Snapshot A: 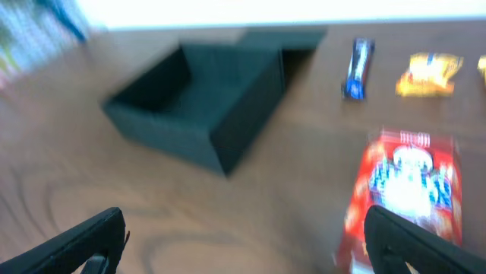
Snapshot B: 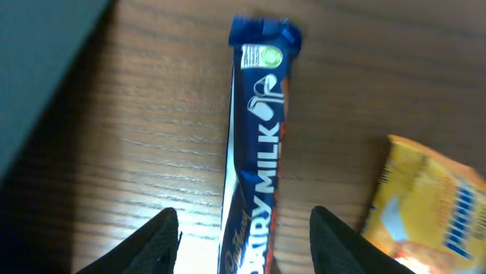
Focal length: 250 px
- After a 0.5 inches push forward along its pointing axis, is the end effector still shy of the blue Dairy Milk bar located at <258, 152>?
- yep
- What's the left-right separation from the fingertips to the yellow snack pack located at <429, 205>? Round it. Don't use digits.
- right by three inches
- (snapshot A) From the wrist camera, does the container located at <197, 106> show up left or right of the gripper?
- left
